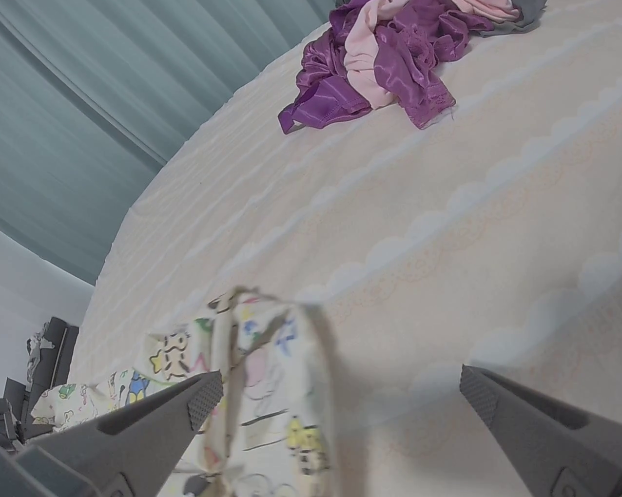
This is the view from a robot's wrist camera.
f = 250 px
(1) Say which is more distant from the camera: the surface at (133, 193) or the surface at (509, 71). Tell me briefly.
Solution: It would be the surface at (133, 193).
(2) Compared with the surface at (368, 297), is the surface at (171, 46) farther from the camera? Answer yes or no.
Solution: Yes
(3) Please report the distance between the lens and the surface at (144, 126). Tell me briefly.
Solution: Around 1.270 metres.
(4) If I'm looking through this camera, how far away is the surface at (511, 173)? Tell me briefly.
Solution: The surface at (511, 173) sits about 0.115 metres away.
